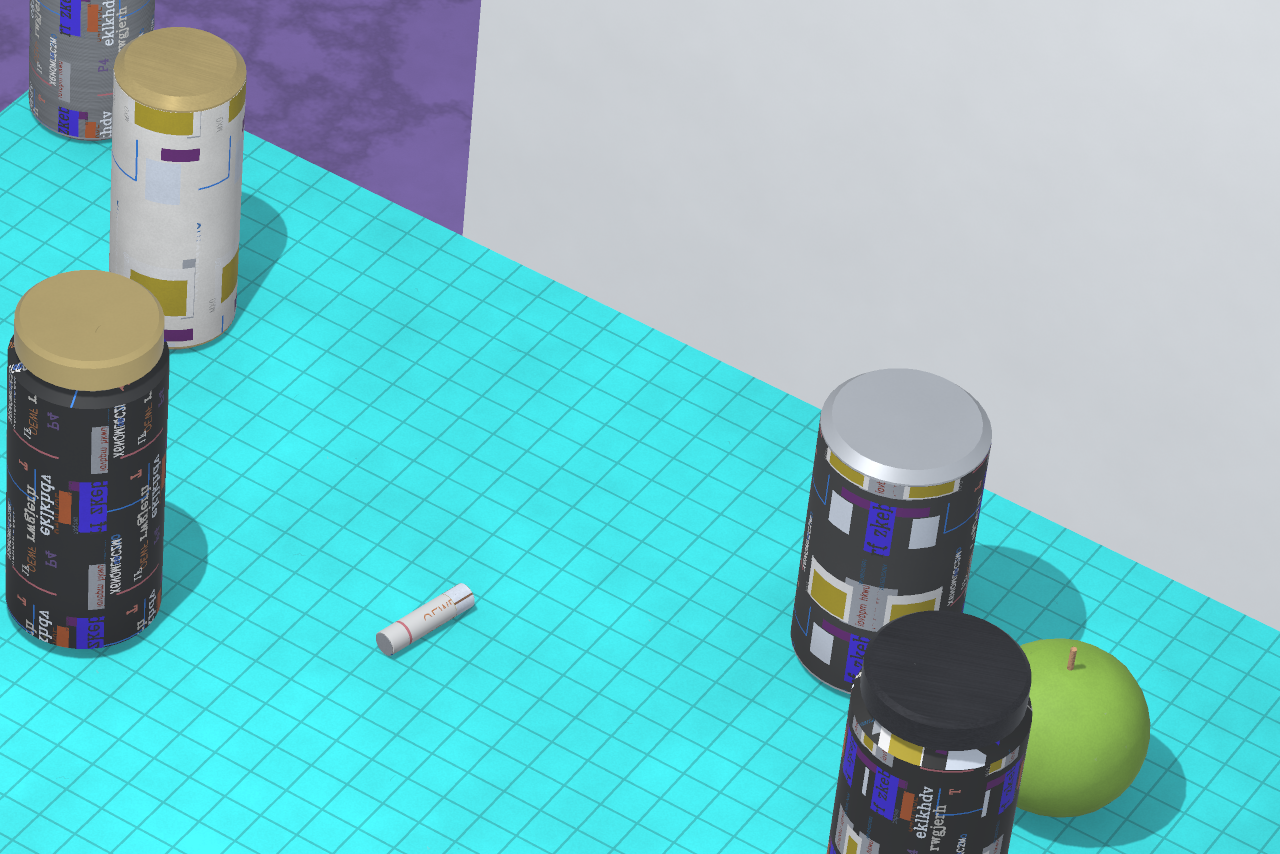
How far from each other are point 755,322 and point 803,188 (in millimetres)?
99

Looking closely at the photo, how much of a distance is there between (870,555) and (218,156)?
321 millimetres

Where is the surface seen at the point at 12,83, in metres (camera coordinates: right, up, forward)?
(-0.424, 0.232, 3.751)

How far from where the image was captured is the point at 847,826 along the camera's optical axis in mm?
2017

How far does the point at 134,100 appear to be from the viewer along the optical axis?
221.2cm

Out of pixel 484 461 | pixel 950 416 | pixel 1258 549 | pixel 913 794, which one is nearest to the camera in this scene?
pixel 913 794

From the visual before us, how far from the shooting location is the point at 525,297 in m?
2.34

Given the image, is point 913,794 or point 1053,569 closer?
point 913,794

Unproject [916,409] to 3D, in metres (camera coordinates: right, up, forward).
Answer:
(0.106, 0.007, 2.123)

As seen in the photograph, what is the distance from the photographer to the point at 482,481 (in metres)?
2.25

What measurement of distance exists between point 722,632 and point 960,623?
0.709 ft

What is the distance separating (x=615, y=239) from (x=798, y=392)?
123 millimetres

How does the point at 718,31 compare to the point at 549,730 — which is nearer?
the point at 549,730

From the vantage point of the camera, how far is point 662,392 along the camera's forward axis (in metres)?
2.30

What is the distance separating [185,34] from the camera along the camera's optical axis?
2.24 meters

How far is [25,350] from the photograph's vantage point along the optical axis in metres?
2.07

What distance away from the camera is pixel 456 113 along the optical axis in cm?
376.6

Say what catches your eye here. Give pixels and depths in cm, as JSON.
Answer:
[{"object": "jar", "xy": [933, 739], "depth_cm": 196.7}, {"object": "battery", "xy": [425, 619], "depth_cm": 217.8}]
